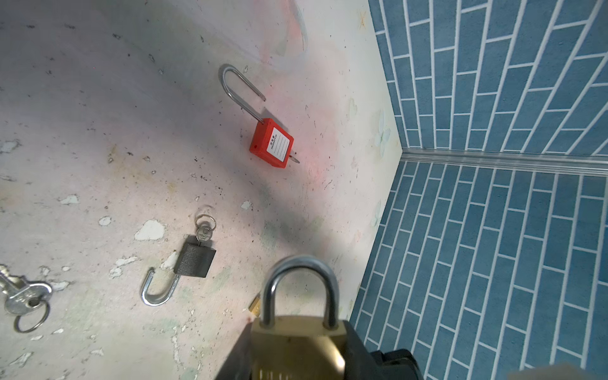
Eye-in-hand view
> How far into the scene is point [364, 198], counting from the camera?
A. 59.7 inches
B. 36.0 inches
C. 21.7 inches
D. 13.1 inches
C
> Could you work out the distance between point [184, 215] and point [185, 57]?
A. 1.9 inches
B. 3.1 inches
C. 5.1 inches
C
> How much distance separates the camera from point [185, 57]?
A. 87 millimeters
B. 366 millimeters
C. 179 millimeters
C
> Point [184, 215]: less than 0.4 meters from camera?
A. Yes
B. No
A
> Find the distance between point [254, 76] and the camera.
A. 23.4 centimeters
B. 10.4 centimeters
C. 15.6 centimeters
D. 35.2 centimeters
A
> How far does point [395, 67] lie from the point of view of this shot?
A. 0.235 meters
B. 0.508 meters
B
